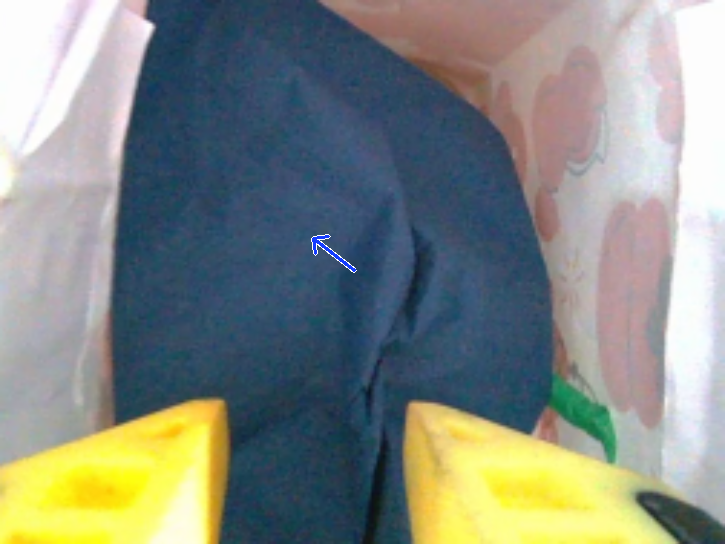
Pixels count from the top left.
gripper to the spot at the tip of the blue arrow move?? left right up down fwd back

0.1 centimetres to the left / 0.4 centimetres up / 5.7 centimetres forward

